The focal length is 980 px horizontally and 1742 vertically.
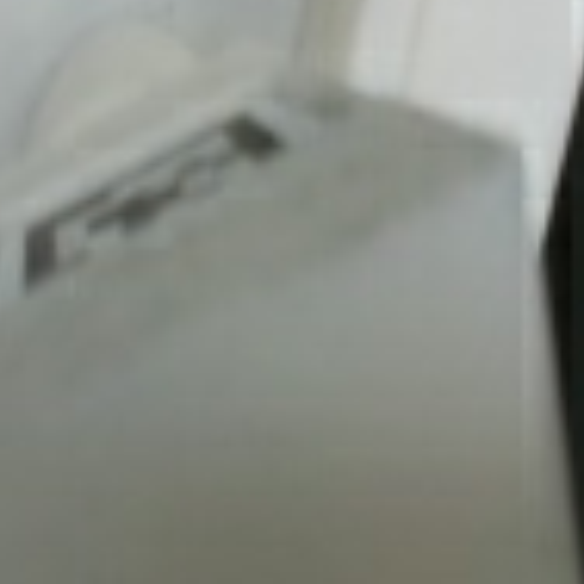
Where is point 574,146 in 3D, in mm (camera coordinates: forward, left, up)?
(156, -43, 13)

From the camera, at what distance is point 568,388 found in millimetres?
163

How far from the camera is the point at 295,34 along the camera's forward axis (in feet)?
0.465

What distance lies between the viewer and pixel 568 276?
159 millimetres

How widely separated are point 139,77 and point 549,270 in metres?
0.068

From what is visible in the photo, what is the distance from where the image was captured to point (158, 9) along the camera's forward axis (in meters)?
0.137

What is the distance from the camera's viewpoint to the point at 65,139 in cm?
12.3

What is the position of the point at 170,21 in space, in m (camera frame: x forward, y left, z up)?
(0.138, 0.017, 0.022)

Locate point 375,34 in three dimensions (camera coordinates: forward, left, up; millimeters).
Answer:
(117, -10, 17)

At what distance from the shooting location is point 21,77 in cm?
13.5

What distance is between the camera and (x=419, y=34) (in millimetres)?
118

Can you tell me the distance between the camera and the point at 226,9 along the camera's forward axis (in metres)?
0.139

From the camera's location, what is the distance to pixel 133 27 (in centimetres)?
13.5
